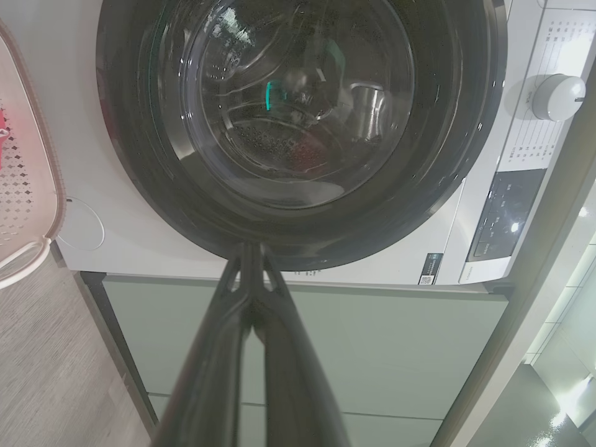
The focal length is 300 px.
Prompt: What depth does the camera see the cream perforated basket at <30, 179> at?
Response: 15.7 inches or so.

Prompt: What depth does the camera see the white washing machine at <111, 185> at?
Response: 19.1 inches or so.

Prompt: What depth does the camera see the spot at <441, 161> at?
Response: 16.7 inches or so.

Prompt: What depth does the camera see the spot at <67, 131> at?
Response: 17.4 inches or so.

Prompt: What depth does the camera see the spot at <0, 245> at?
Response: 13.8 inches or so.

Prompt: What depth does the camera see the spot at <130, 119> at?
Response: 15.7 inches or so.

